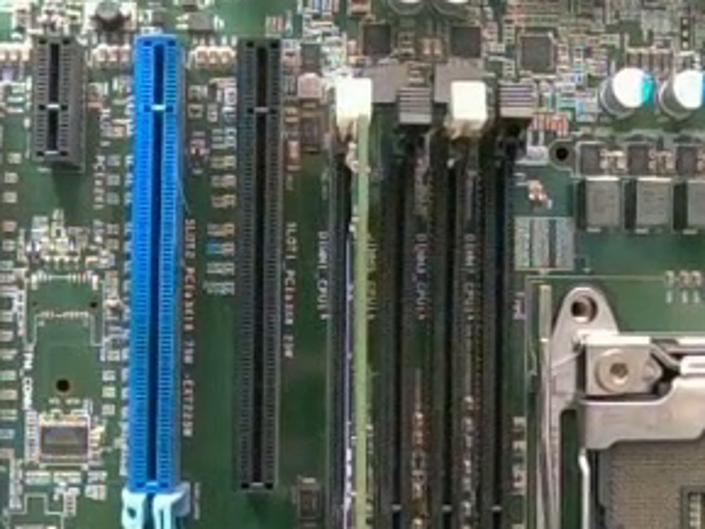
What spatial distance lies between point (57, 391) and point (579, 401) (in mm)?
109

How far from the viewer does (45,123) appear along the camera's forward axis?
192mm

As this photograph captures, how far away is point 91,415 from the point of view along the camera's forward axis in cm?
19.8

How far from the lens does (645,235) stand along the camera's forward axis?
20.7 cm

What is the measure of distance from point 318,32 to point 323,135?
0.072 feet

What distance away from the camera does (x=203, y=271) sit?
20.0 centimetres

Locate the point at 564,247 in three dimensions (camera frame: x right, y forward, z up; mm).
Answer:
(45, 206, 4)

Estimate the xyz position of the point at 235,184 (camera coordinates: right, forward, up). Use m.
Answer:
(-0.025, 0.202, 0.017)

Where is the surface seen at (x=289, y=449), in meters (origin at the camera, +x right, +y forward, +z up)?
(-0.013, 0.200, -0.039)

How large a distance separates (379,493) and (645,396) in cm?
5.9

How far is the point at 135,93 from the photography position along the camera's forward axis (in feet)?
0.632

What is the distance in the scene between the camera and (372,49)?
0.205 metres

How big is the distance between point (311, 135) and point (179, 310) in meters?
0.046

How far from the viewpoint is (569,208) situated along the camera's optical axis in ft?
0.677

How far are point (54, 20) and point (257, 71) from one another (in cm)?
4.5

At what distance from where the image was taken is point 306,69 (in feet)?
0.668

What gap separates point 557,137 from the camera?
0.678 feet

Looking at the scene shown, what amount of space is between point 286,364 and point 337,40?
7.0cm
